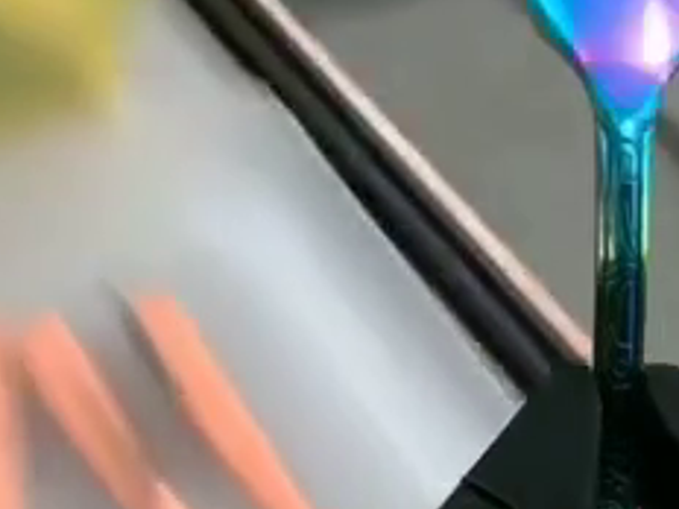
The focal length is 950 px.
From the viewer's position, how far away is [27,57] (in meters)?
0.390

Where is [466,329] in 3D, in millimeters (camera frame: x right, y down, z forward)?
(48, 28, 358)

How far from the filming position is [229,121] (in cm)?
42.9

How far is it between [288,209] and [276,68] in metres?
0.077

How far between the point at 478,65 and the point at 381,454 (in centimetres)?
149.1

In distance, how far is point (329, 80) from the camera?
1.429 feet

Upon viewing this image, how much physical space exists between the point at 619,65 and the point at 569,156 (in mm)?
1590

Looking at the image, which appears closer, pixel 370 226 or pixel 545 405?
pixel 545 405

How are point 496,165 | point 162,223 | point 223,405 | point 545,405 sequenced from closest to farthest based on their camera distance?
point 545,405 → point 223,405 → point 162,223 → point 496,165

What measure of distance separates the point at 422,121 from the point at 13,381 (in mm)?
1348

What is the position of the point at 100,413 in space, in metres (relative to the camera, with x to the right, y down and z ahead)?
(-0.074, 0.051, 0.331)

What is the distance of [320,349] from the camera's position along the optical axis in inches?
14.25

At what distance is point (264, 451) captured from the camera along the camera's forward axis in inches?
13.00

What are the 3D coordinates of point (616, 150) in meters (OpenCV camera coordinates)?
(0.030, -0.011, 0.101)

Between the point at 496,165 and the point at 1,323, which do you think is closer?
the point at 1,323

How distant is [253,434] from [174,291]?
2.67 inches

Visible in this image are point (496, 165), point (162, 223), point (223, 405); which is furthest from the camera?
point (496, 165)

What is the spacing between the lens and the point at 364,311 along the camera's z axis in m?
0.371

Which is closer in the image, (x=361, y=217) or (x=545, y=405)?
(x=545, y=405)

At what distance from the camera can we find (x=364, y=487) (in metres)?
0.331

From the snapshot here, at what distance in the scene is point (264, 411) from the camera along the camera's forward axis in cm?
34.5

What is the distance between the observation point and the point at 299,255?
0.385 meters

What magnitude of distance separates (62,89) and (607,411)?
352mm
